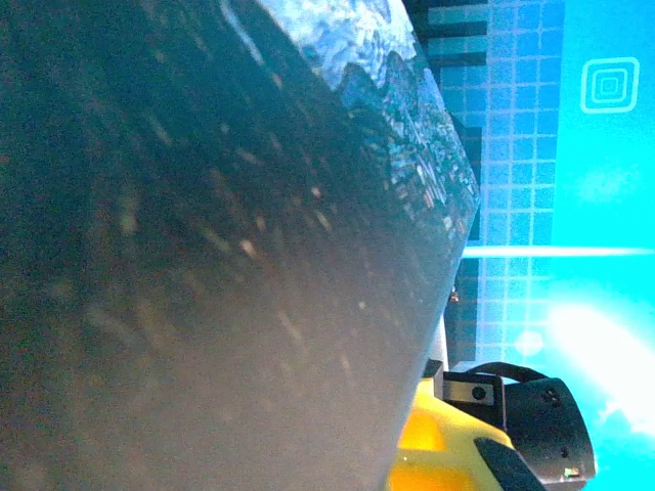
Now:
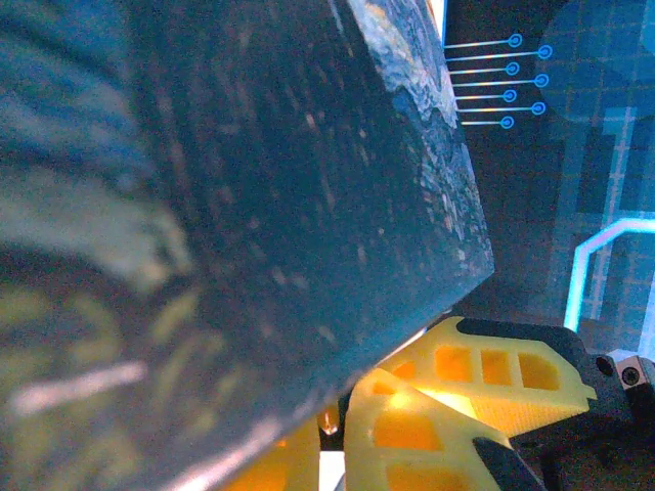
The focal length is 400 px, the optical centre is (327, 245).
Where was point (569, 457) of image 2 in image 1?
out of view
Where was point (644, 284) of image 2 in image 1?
[472, 302]
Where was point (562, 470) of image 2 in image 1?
out of view
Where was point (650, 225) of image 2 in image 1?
[469, 251]
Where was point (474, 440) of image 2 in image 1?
on the gripper
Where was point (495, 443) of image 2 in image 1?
on the gripper
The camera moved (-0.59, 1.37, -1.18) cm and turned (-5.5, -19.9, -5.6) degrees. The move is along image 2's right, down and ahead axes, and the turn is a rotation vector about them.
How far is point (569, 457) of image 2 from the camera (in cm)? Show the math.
Same point in image 1: out of view, so can't triangulate
Estimated depth ≈ 12.5 cm
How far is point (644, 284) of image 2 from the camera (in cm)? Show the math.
Same point in image 1: (472, 302)
Lens distortion: small
With the camera's turn undone = (472, 302) rotated by (5.5, 19.9, 5.6) degrees = (651, 295)
Disparity in y = 295 − 284 = 11 px
Pixels from centre = 295 − 245 = 50 px
Depth = (focal length × move down − pixels from centre × move ahead) ÷ disparity = (400 × 1.37 − 50 × (-1.18)) ÷ 11 = (548 − (-59)) ÷ 11 = 607 ÷ 11 = 55.2 cm
